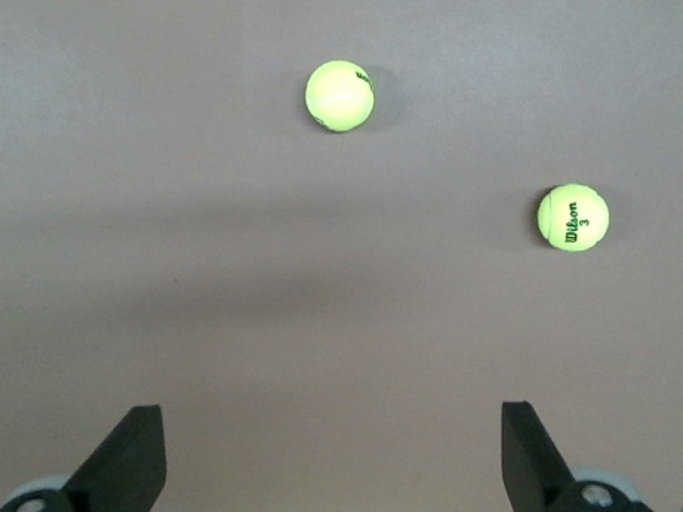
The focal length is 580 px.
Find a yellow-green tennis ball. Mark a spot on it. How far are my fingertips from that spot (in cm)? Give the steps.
Where the fingertips would meet: at (333, 413), depth ~ 16.4 cm
Yellow-green tennis ball: at (340, 92), depth ~ 54.1 cm
Ahead = object depth - fingertip depth = 54.1 - 16.4 = 37.7 cm
Right of the fingertips ~ -1.9 cm
Down from the fingertips ~ -16.6 cm
Total distance = sqrt(ahead**2 + right**2 + down**2) = sqrt(37.7**2 + (-1.9)**2 + (-16.6)**2) = 41.2 cm
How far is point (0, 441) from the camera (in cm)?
67.6
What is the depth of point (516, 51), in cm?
58.9
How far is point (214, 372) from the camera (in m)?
0.65
